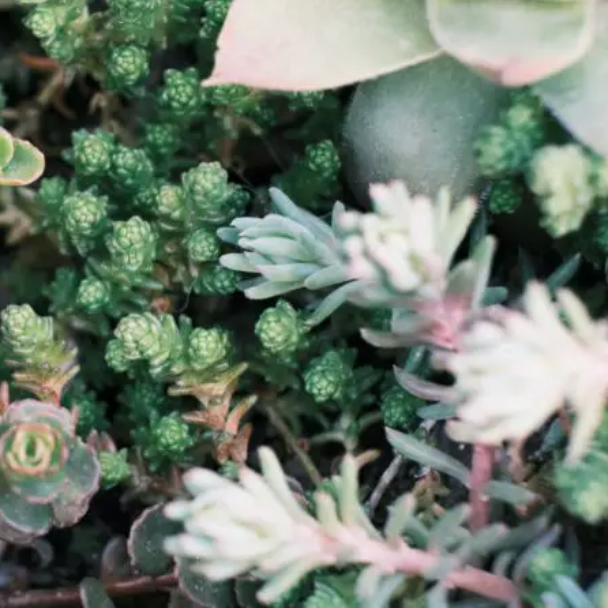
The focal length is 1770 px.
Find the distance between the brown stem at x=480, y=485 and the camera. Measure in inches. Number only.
11.7

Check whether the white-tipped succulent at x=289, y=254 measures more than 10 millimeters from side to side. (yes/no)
yes

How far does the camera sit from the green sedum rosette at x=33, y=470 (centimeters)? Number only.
30.8

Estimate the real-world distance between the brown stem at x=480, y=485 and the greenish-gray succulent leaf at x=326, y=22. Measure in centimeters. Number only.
8.7

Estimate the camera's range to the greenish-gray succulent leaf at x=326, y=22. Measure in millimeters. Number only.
319

